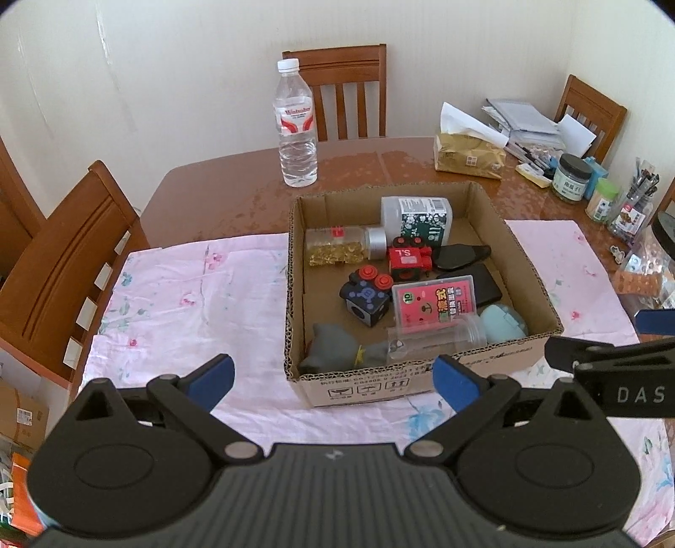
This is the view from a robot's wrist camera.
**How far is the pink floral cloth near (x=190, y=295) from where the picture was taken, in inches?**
15.2 inches

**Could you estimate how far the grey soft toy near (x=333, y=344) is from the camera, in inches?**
10.9 inches

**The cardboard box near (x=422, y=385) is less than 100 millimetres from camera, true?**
no

